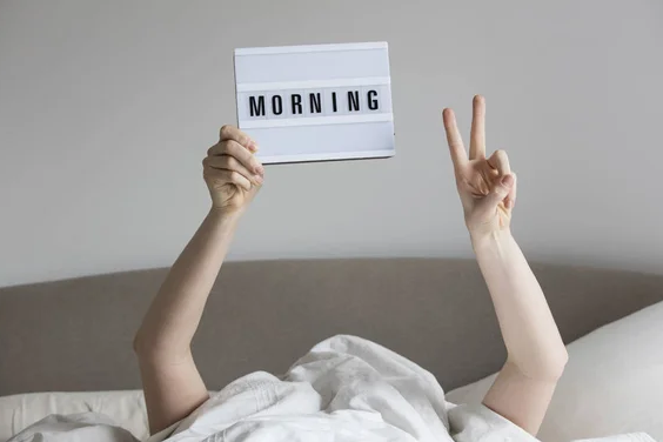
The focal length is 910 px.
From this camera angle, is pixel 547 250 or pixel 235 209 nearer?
pixel 235 209

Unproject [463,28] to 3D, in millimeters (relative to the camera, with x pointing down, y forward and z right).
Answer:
(-433, 2050, 298)

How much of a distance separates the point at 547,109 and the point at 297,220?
616mm

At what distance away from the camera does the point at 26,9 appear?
2.12m

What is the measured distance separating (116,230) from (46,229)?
17 centimetres

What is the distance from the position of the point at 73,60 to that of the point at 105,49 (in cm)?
8

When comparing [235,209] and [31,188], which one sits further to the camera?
[31,188]

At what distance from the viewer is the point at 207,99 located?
82.1 inches

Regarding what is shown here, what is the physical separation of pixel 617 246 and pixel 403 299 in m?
0.50

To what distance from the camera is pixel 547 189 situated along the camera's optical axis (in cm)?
205

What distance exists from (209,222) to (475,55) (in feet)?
3.02

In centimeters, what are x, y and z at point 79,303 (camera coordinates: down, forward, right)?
(18, 202, -56)

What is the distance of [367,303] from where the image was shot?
196 centimetres

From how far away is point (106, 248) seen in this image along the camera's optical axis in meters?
2.12

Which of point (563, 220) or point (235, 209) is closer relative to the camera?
point (235, 209)

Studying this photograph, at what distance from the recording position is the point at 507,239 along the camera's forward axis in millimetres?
1345

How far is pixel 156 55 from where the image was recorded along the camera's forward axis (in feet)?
6.86

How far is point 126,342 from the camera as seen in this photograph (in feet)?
6.53

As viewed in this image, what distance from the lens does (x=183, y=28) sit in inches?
82.1

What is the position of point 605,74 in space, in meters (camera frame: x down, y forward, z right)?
(-0.33, 2.02, 0.61)

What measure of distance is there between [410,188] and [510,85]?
1.06ft
